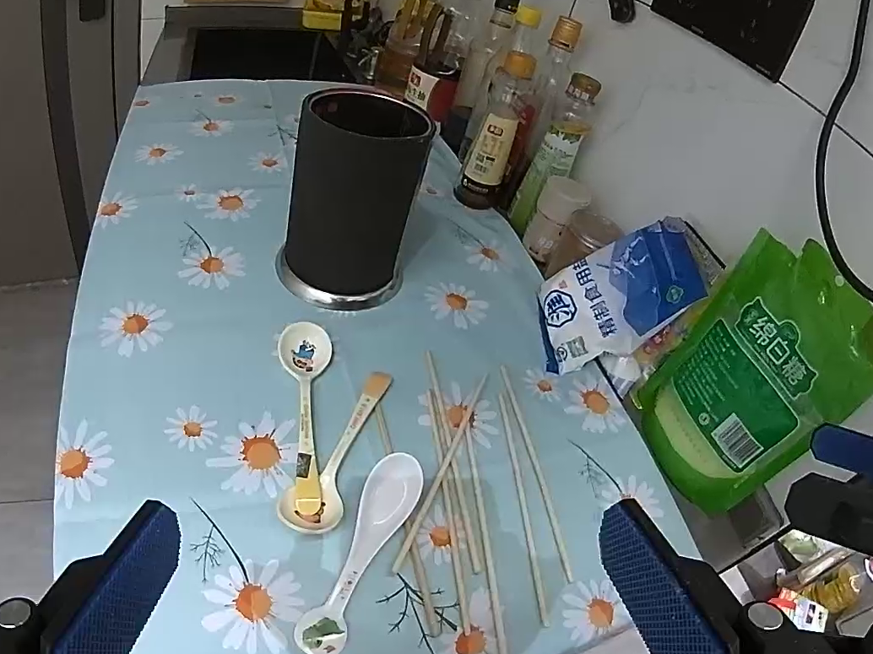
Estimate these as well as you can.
### Ignoring the half of the frame that the part of the blue-white bag at (626, 295) is missing from, which half remains to look at, right or left?
Right.

### If you stood opposite the camera facing the lens, which side is the blue-white bag at (626, 295) on, left or right?
Left.

